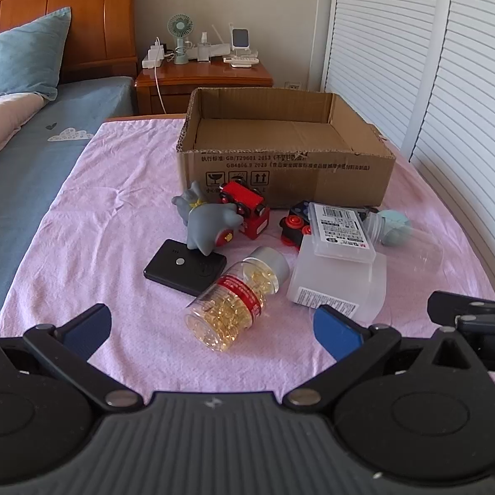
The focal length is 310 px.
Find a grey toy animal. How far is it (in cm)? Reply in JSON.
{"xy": [210, 223], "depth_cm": 29.5}
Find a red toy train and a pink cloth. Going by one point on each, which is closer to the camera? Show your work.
Red toy train: pixel (252, 206), depth ~ 30.2 cm
Pink cloth: pixel (111, 215), depth ~ 36.0 cm
Comparison: 30.2 < 36.0
Answer: red toy train
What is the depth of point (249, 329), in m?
0.254
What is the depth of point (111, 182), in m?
0.412
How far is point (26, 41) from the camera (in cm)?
80.8
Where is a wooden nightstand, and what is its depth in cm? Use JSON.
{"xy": [178, 80], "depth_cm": 95.7}
